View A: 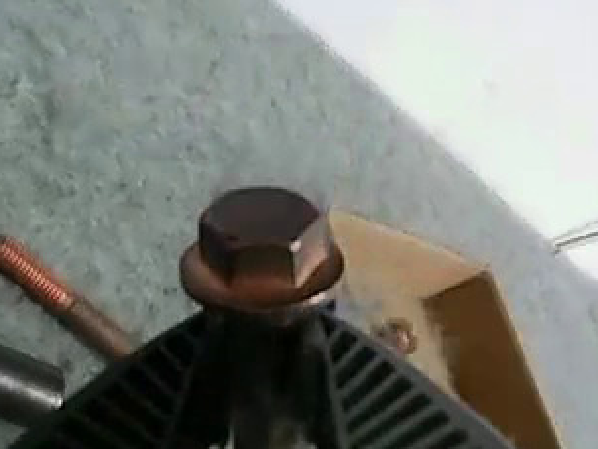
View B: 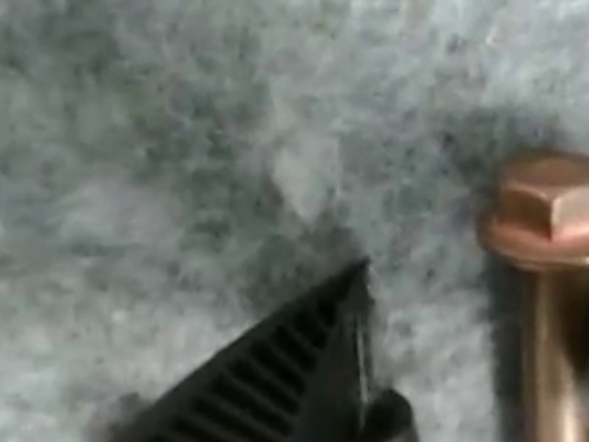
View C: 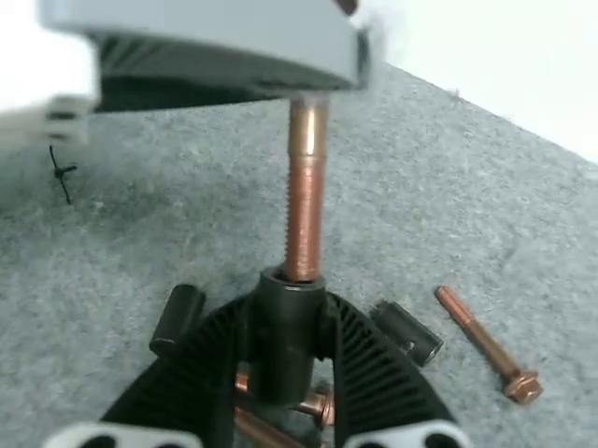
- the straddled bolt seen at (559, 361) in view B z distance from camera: 109 millimetres.
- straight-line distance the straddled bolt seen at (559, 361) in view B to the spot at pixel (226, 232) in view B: 47 millimetres.
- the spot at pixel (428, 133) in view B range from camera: 110 millimetres.
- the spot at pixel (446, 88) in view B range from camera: 108 millimetres.
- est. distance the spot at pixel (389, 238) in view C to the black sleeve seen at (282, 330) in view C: 186 millimetres.
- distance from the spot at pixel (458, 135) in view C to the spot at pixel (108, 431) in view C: 393 millimetres.
